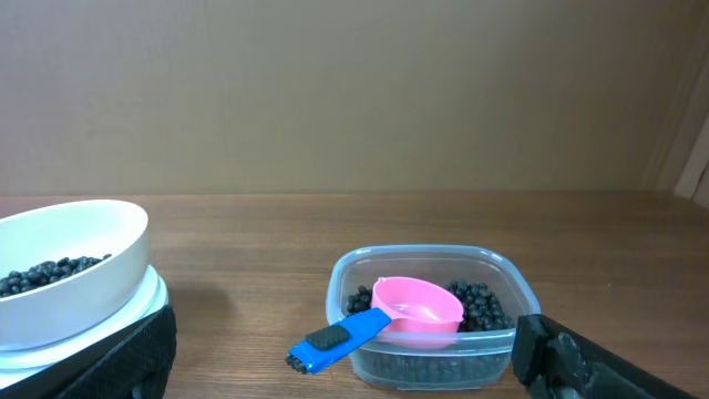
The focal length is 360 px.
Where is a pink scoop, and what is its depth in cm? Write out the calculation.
Pixel: (422, 308)
Opposite edges: (371, 304), (461, 304)
Size in the image = 461 - 371 = 90 px
Actual size ~ 7.7 cm
Distance from the camera = focal length * actual size / size in the image = 360 * 7.7 / 90 = 30.8 cm
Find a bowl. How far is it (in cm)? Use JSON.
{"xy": [94, 227], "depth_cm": 39.1}
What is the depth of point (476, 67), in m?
0.55
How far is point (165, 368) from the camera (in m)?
0.09
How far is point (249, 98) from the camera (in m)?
0.58
